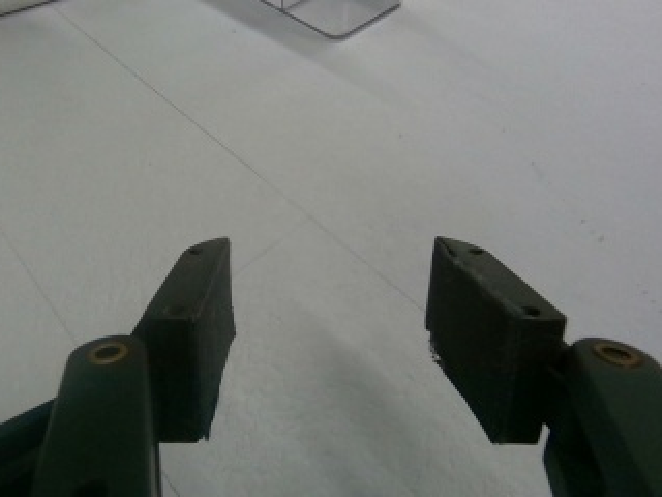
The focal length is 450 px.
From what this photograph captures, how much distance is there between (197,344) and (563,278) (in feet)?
0.462

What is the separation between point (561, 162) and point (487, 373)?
0.151 metres

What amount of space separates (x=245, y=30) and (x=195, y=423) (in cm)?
23.3

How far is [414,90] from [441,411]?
0.500 feet

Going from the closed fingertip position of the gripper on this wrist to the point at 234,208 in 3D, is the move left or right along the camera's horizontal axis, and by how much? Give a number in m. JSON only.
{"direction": "left", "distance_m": 0.037}

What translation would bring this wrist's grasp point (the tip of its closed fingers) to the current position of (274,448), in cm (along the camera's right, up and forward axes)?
(-1.5, -5.1, 1.6)

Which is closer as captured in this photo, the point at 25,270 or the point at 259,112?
the point at 25,270

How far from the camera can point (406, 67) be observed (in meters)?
0.233

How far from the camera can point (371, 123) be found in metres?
0.209

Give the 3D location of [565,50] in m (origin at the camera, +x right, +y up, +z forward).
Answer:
(0.123, 0.104, 0.246)

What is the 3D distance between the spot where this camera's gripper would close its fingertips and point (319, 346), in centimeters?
4.3

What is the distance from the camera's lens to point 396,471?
0.128m

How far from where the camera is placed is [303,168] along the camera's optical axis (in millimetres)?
191

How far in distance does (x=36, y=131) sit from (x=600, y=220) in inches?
9.66

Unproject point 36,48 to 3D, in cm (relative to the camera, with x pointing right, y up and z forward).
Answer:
(-16.3, 11.1, 23.3)

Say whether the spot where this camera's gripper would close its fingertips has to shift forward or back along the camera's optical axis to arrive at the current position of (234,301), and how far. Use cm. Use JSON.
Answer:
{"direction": "forward", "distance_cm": 4.2}

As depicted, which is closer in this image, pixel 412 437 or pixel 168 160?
pixel 412 437

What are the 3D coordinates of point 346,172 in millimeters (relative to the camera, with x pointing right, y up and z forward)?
(6, 32, 191)

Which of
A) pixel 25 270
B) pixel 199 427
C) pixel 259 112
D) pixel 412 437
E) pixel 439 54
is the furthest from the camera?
pixel 439 54

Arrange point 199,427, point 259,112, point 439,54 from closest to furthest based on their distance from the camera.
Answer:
point 199,427
point 259,112
point 439,54

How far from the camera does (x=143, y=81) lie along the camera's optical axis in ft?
0.721

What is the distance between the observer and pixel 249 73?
22.6cm

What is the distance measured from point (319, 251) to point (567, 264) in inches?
3.53

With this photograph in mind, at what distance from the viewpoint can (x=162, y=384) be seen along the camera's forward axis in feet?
0.233

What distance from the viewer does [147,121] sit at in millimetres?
204

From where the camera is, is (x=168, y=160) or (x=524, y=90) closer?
(x=168, y=160)

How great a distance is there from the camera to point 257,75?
22.6 cm
